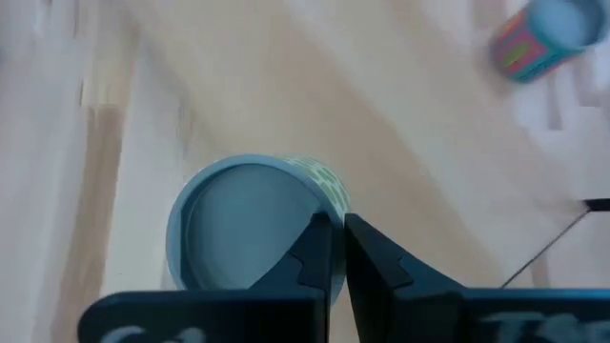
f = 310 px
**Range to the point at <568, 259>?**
26.8 centimeters, roughly.

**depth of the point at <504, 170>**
About 23.9 centimeters from the camera.

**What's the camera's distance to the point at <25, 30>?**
Depth: 27.4 centimeters.

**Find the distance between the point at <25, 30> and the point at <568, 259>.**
Best guess: 52.2 centimeters.

